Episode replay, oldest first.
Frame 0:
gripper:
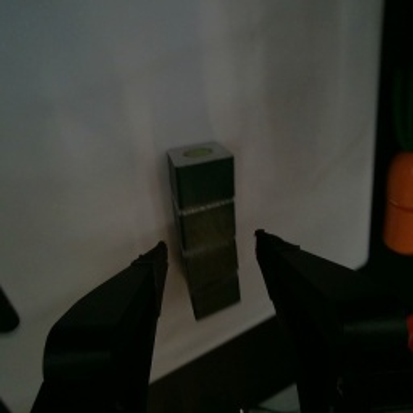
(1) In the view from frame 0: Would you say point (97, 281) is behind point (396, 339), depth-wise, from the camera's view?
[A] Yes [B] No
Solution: [A]
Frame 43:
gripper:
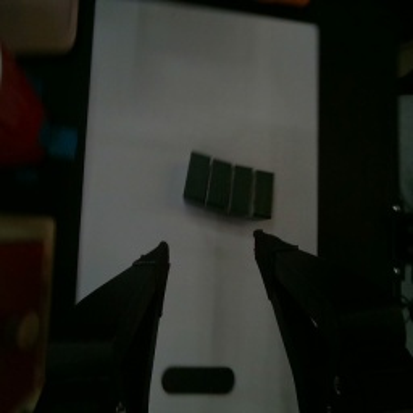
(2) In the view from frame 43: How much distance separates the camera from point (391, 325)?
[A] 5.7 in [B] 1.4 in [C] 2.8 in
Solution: [C]
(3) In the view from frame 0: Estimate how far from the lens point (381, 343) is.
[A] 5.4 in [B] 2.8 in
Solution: [B]
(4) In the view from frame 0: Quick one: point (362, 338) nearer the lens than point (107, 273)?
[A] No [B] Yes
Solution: [B]
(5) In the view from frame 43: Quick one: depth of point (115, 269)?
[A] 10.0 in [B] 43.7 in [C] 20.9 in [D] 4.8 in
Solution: [A]
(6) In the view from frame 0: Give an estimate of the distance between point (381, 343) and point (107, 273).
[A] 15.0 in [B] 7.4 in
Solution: [B]
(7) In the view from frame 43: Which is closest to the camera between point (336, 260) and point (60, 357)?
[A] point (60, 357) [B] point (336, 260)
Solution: [A]
